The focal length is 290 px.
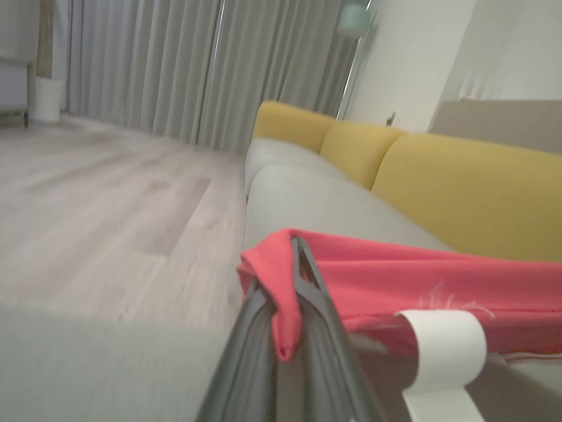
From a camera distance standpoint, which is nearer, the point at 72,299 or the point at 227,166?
the point at 72,299

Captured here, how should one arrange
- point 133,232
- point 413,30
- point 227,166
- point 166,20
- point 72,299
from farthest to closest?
1. point 166,20
2. point 227,166
3. point 413,30
4. point 133,232
5. point 72,299

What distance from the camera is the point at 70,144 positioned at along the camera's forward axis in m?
2.101

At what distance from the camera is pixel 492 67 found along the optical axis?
157.2cm

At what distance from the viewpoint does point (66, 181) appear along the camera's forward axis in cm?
144.6

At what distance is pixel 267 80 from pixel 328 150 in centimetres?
145.1

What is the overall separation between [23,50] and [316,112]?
9.270 ft

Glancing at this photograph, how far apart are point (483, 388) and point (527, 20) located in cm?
201.2

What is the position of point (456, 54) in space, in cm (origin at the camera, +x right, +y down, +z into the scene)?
(96.4, -86.0, 155.8)

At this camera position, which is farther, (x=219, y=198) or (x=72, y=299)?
(x=219, y=198)

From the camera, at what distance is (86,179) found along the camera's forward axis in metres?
1.547

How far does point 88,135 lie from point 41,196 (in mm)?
1522

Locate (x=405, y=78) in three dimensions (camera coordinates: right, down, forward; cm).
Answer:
(89.8, -95.3, 206.8)

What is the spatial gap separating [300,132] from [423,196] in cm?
172.7

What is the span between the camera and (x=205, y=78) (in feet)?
10.653

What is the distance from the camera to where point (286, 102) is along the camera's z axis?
3393 millimetres

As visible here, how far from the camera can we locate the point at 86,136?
242.8cm

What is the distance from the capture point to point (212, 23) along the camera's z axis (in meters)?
3.076

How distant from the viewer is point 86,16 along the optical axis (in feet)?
9.704

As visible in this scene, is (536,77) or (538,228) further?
(536,77)

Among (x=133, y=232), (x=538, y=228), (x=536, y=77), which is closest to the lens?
(x=538, y=228)

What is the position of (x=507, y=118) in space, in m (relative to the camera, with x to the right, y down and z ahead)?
(0.943, -0.387, 1.161)

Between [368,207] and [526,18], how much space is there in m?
1.516
